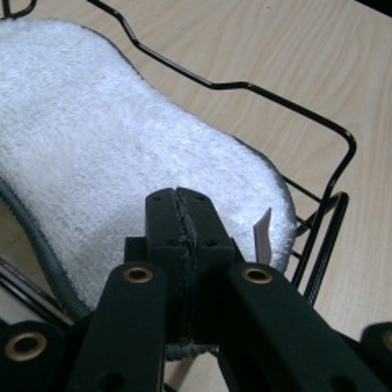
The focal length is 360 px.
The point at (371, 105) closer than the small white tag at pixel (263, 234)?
Nope
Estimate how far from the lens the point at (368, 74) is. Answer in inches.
13.0 inches
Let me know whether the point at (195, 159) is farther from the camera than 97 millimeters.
Yep
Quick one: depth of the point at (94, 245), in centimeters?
10.4 centimeters
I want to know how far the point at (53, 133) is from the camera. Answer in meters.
0.126 meters
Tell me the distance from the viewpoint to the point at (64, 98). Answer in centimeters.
13.9 centimeters
